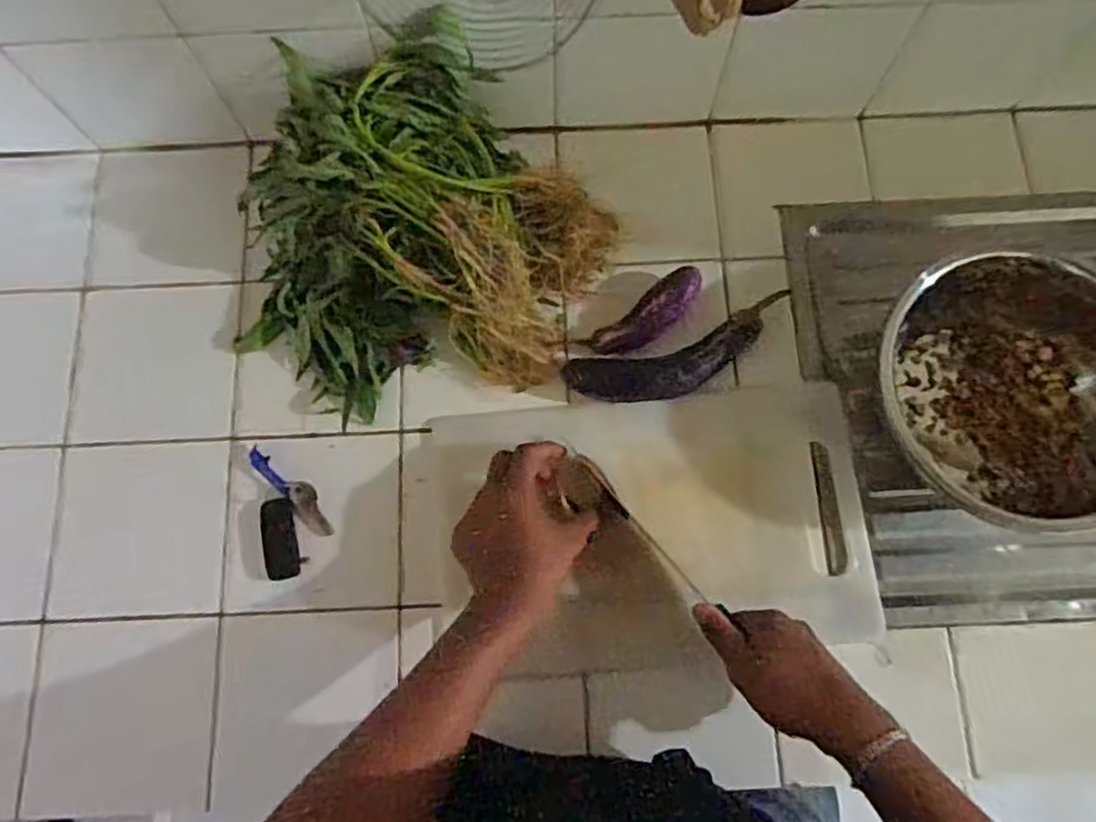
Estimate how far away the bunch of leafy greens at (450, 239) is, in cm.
64.8
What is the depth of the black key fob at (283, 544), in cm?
64.6
